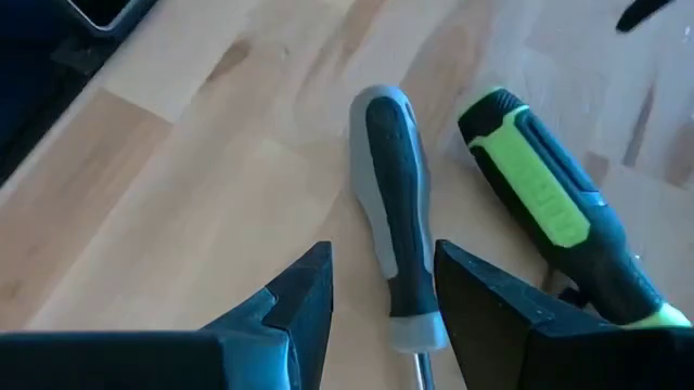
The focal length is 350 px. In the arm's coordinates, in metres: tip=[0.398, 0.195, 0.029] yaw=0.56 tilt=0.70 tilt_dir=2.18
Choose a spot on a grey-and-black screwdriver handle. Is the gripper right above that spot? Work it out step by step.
Grey-and-black screwdriver handle: pixel (393, 205)
Spot straight below the gripper: (384, 264)
Gap right in the picture ≈ 0.003 m
Gap up in the picture ≈ 0.020 m
Picture right, in the arm's axes = (cos(yaw), sin(yaw)) = (cos(0.56), sin(0.56)) = (0.847, 0.531)
Picture up, in the arm's axes = (-sin(yaw), cos(yaw)) = (-0.531, 0.847)
Move = gap right * picture right + gap up * picture up = 0.003 * (0.847, 0.531) + 0.020 * (-0.531, 0.847) = (-0.008, 0.019) m
Goal = tip + move = (0.398, 0.195) + (-0.008, 0.019) = (0.390, 0.214) m
Length of the move = sqrt((-0.008)^2 + 0.019^2) = 0.021 m
Lined up (within 0.02 m)? 0.021 >= 0.02, so no
